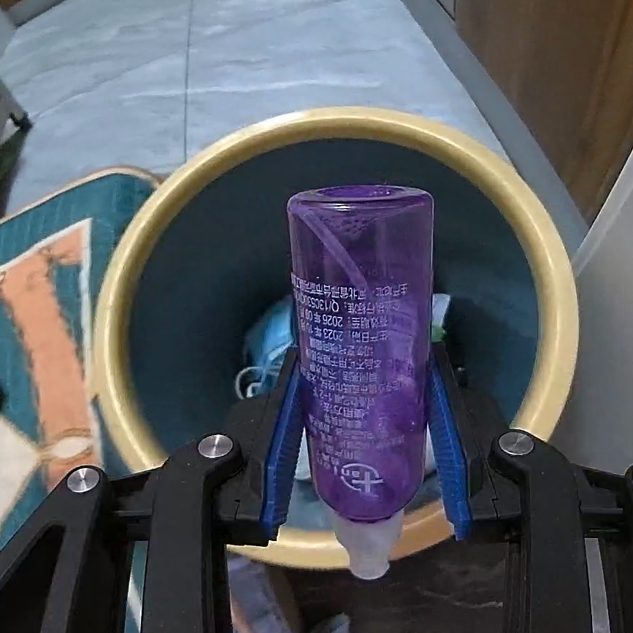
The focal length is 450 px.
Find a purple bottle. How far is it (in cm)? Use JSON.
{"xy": [361, 244], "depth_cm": 8.6}
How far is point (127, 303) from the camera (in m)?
0.233
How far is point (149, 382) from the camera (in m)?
0.233
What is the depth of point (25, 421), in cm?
22.3
